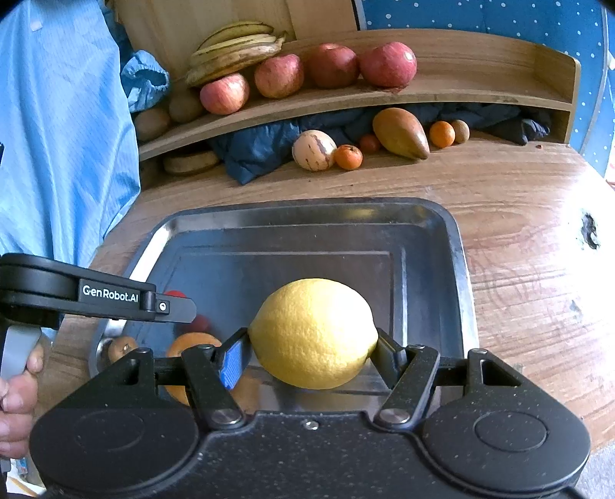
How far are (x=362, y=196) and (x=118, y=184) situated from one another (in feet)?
1.123

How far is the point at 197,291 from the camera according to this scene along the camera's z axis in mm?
237

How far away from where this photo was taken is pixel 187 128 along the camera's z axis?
0.348m

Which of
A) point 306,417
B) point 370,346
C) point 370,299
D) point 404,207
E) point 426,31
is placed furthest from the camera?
point 426,31

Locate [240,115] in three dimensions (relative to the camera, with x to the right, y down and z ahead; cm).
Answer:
(-9.0, -19.2, 32.5)

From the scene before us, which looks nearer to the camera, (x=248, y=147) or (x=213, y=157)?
(x=248, y=147)

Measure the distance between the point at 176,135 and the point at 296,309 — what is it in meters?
0.359

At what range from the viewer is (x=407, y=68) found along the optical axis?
263 mm

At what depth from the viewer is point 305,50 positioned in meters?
0.322

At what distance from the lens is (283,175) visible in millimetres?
330

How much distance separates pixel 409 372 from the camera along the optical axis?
7.6cm

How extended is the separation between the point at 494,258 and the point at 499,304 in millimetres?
44

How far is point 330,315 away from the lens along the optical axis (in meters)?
0.112

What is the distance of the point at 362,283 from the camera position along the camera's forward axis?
209mm

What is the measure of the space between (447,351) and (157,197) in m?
0.412

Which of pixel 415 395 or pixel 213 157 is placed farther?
pixel 213 157

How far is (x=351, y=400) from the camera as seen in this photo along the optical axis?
6.10 inches

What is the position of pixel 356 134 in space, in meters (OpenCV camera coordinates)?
(0.058, -0.163, 0.329)

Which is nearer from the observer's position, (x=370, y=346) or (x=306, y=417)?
(x=306, y=417)

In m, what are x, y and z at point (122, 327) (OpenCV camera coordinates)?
(-0.181, 0.061, 0.227)

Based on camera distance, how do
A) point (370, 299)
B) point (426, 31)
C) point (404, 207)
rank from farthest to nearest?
point (426, 31)
point (404, 207)
point (370, 299)

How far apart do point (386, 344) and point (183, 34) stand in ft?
1.644

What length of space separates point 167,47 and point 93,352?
453 millimetres
